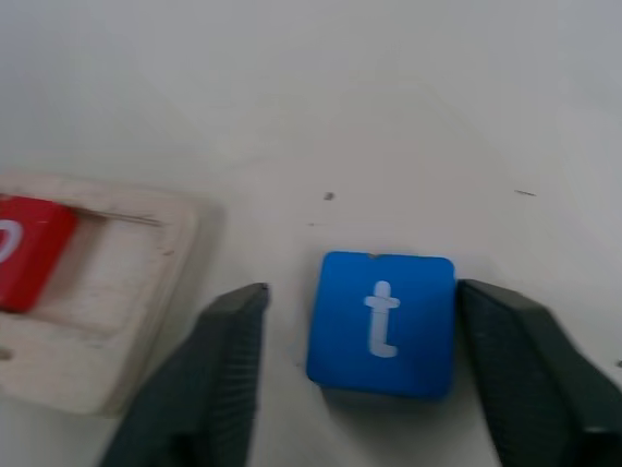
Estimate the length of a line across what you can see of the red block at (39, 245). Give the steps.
Real span: about 2.9 cm
Edges: (39, 199), (39, 295)
Span in pixels = 295 - 199 = 96 px
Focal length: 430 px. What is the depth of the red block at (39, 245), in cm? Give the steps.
Depth = focal length * real span / span in pixels = 430 * 2.9 / 96 = 13.0 cm
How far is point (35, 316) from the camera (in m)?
0.120
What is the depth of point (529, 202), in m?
0.126
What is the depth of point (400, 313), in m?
0.102
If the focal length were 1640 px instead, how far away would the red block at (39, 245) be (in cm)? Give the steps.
Depth = focal length * real span / span in pixels = 1640 * 2.9 / 96 = 49.5 cm
